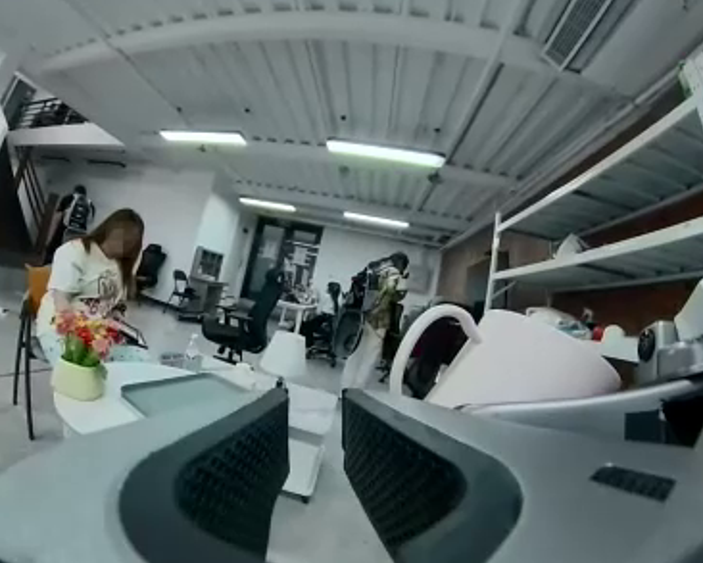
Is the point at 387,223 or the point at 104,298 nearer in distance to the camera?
the point at 104,298

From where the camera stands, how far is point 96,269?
1064mm

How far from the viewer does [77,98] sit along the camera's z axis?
244.6 centimetres

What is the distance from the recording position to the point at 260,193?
515.3 cm

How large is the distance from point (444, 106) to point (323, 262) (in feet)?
11.354

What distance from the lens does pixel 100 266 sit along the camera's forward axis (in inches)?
42.64

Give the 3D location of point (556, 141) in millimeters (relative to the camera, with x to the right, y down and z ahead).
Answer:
(2194, -1406, 2555)

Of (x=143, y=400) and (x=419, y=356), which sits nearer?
(x=143, y=400)

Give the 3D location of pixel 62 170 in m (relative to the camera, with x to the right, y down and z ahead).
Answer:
(-6.626, -2.436, 4.468)

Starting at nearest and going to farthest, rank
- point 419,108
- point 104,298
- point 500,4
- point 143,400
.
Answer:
1. point 143,400
2. point 104,298
3. point 500,4
4. point 419,108

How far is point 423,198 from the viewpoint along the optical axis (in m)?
4.870

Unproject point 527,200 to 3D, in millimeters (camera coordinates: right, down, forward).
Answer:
(2183, -944, 3257)

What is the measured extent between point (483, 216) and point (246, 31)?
442.0cm

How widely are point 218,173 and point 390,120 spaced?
3457mm

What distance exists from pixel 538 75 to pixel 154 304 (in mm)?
6330

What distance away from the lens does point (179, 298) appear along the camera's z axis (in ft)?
15.246

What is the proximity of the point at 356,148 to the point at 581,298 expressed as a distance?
248.4 cm

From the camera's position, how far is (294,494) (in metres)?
1.272

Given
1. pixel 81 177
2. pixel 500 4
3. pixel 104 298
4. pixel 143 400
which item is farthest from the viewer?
pixel 81 177

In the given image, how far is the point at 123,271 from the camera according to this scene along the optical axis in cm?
120.8

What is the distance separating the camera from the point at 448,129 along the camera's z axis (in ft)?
9.242

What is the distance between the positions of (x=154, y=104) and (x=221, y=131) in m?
1.278

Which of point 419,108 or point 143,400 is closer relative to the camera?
point 143,400
